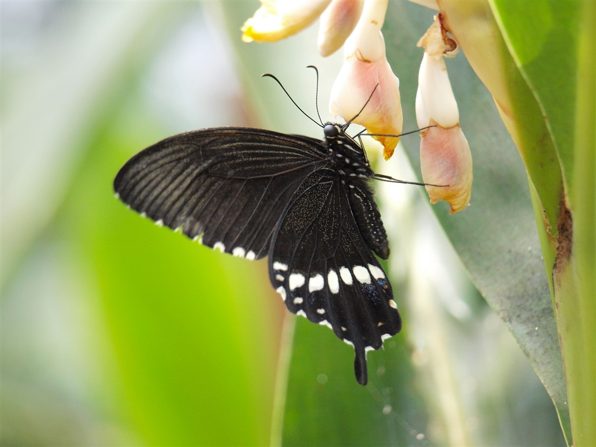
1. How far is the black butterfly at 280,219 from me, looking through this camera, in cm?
Somewhere near 20.8 cm.
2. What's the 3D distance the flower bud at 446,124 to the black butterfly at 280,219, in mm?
Best guess: 74 mm.
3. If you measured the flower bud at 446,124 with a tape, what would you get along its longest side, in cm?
3.4 cm.
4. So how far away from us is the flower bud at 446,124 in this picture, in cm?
Depth: 14.2 cm.
